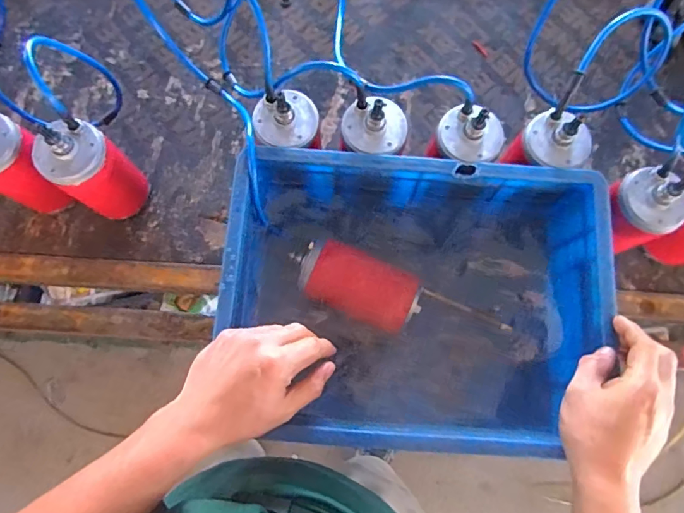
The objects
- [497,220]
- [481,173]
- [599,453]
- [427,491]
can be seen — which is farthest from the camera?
[427,491]

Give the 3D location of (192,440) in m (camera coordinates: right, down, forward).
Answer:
(-0.121, 0.148, 0.376)

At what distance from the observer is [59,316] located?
599mm

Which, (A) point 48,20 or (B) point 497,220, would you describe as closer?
(B) point 497,220

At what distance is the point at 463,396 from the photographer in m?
0.580

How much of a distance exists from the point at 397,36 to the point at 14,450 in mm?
1415

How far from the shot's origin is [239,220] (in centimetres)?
48.3

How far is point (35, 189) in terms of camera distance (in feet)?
1.809

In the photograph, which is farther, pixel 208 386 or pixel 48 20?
pixel 48 20

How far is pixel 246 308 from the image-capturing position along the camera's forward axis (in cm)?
51.4

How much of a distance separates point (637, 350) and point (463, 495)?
1017 mm

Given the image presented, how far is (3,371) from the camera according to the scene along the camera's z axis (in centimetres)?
131.9

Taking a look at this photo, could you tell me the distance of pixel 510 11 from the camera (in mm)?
697

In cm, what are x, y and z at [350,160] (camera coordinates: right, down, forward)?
(1.0, -10.5, 50.5)

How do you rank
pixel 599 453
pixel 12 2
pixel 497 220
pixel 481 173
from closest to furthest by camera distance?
pixel 599 453 < pixel 481 173 < pixel 497 220 < pixel 12 2

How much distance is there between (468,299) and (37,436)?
1301mm

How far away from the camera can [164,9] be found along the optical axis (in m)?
0.695

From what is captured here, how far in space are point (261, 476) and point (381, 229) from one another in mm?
299

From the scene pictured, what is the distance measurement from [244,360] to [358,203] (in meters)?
0.240

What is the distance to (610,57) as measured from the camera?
0.674m

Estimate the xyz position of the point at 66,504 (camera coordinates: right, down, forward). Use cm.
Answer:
(-20.0, 18.0, 33.9)

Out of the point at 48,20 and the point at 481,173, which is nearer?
the point at 481,173

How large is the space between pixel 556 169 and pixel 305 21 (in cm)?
43.5
